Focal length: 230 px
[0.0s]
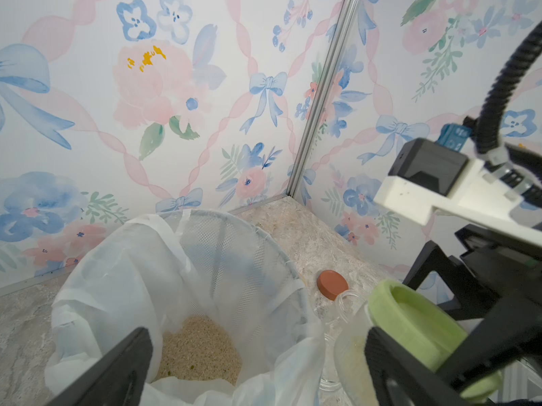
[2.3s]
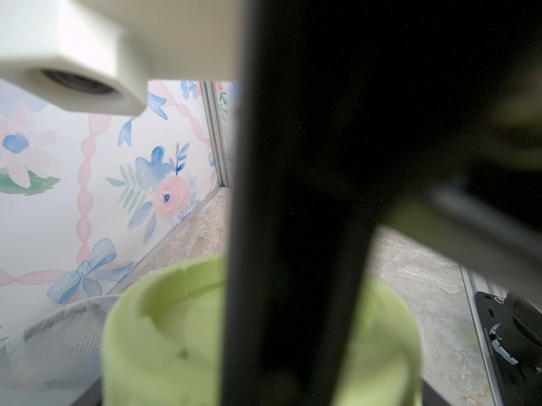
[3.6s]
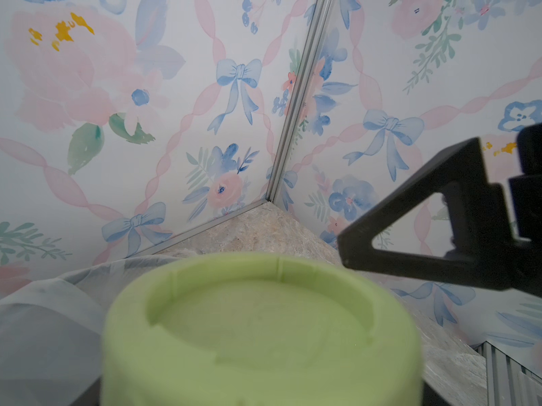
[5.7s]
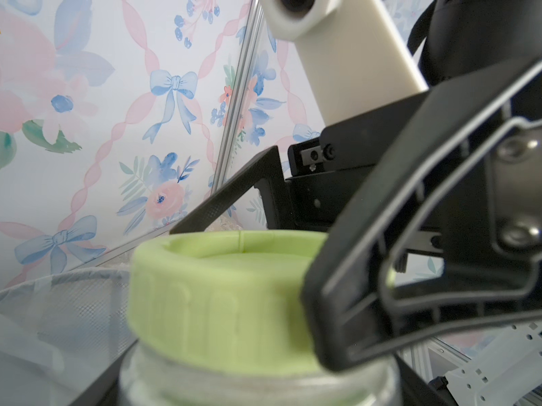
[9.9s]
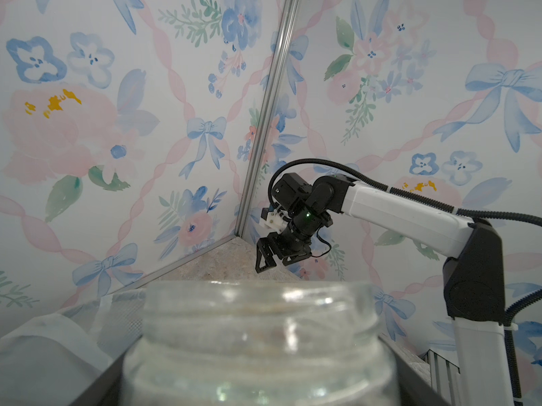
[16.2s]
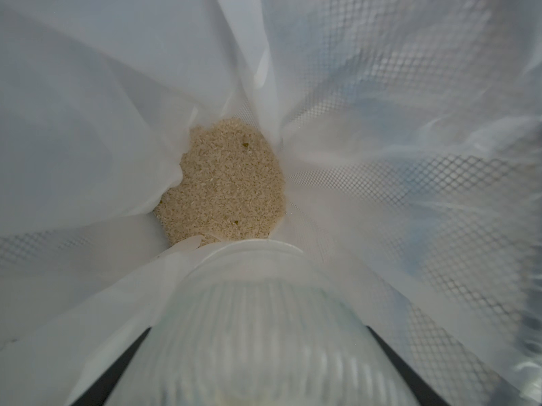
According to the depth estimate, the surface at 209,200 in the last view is 28.6 cm from the camera.
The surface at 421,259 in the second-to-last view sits 64.8 cm from the camera.
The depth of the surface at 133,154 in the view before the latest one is 48.0 cm.
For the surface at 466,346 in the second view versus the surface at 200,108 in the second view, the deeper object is the surface at 200,108 in the second view.
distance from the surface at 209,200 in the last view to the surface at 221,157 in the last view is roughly 5.3 cm
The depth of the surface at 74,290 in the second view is 44.7 cm.
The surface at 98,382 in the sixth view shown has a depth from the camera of 5.3 cm.
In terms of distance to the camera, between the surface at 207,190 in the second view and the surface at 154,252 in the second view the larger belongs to the surface at 207,190 in the second view.
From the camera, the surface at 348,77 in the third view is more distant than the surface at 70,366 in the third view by 47.7 cm.
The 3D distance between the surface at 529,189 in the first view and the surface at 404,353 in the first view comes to 12.4 cm.
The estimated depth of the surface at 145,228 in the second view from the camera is 58.7 cm.
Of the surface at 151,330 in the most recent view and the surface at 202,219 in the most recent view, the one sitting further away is the surface at 202,219 in the most recent view.
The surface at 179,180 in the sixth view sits 25.6 cm from the camera.
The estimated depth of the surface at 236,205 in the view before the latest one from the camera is 89.2 cm.
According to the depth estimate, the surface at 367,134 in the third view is 64.7 cm from the camera.
